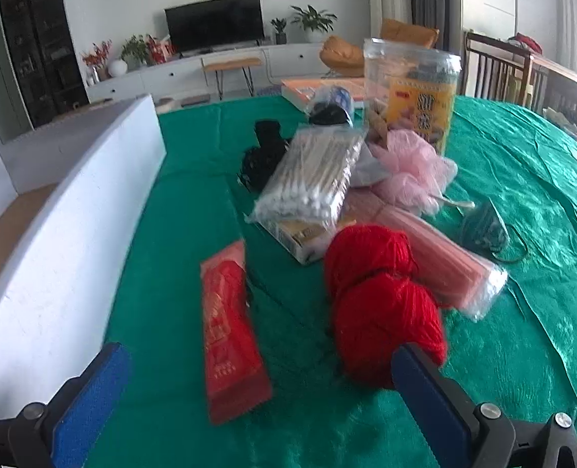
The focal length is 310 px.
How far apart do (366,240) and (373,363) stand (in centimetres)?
8.1

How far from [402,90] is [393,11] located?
283.4 cm

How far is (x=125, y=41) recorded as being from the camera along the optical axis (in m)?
2.264

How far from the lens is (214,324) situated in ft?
0.581

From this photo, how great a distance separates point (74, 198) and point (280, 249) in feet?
0.567

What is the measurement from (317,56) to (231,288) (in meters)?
2.965

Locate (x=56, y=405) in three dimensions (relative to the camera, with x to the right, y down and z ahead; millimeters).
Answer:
(-61, 45, 55)

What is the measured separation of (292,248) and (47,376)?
200mm

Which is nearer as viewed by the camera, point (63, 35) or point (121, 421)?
point (121, 421)

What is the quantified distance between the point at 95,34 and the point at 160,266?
3.265m

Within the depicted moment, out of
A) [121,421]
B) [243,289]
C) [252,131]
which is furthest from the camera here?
[252,131]

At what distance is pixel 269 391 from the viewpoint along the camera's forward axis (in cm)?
14.4

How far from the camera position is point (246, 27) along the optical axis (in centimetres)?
243.4

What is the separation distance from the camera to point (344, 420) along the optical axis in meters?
0.153

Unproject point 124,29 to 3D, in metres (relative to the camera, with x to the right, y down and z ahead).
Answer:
(-1.512, -2.047, 2.183)

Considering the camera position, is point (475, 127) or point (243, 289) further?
point (475, 127)

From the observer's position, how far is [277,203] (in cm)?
23.4

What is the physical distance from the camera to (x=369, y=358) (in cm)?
14.3

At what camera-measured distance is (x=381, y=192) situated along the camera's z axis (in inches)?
10.50

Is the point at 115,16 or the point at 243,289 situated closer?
the point at 243,289

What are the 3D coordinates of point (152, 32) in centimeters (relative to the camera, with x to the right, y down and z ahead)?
(-123.5, -198.9, 228.6)

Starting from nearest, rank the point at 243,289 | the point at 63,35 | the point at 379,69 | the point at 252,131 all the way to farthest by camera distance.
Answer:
the point at 243,289
the point at 379,69
the point at 252,131
the point at 63,35

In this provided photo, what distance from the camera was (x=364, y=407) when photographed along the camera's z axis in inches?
6.24
